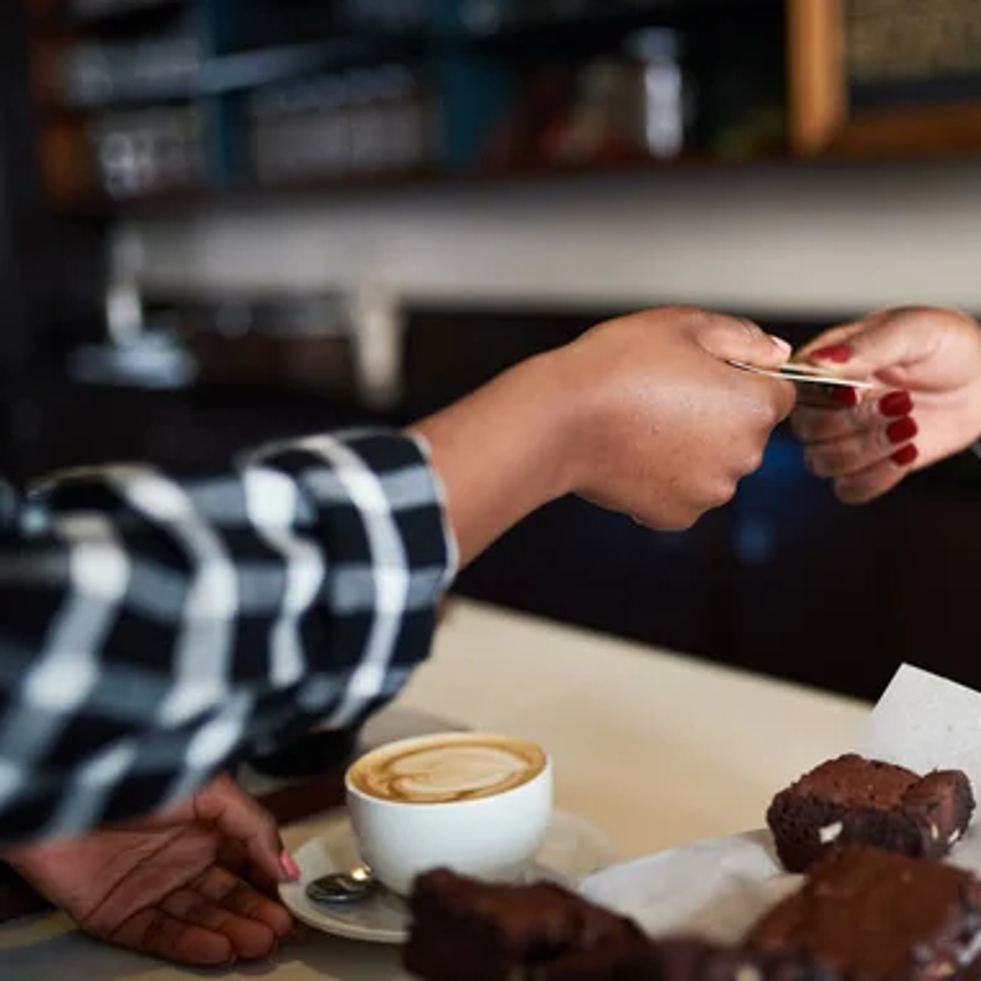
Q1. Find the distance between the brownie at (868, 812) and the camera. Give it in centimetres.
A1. Approx. 88.0 centimetres.

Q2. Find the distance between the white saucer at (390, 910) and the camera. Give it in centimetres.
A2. Approx. 96.7 centimetres.

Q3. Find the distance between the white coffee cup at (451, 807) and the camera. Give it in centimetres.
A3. Approx. 95.0 centimetres.

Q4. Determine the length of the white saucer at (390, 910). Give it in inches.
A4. Approx. 5.9 inches.

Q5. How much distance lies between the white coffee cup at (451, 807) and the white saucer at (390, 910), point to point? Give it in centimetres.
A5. Approx. 5.8 centimetres.

